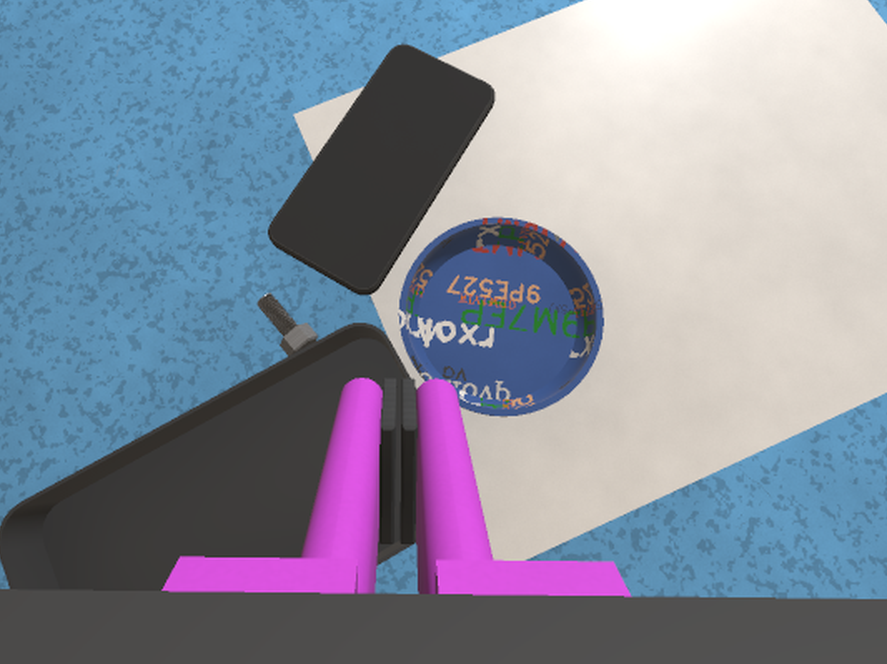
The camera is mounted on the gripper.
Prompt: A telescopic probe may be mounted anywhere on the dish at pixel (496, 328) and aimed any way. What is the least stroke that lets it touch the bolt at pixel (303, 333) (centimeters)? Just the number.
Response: 4.4

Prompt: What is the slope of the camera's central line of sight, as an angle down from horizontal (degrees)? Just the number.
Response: 79

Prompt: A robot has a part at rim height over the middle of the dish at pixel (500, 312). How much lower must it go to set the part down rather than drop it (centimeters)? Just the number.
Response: 1.7

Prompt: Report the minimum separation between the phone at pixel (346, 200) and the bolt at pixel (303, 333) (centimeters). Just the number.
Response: 2.3

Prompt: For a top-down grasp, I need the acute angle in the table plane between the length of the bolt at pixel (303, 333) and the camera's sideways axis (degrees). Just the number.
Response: 48

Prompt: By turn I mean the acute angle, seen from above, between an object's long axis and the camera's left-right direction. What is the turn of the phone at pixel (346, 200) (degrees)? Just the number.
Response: 60

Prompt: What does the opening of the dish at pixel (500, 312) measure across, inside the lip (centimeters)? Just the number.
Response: 9.2

